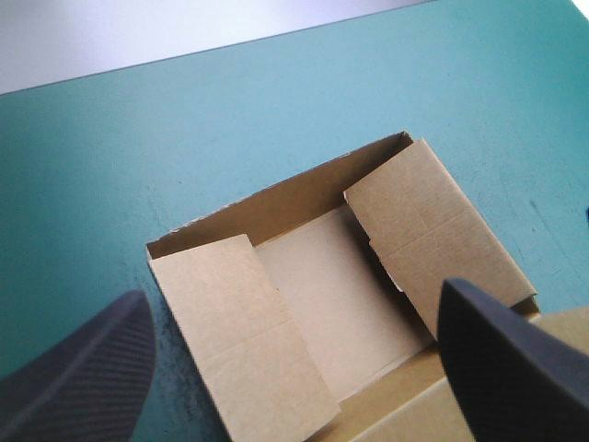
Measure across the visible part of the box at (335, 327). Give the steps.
Physical size ≈ 28.1 cm
Edges: (207, 385), (506, 252)
Size in the image = √((506 - 207)² + (385 - 252)²) = 327 px
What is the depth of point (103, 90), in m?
0.568
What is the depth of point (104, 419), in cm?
9.1
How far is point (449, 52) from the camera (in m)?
0.672
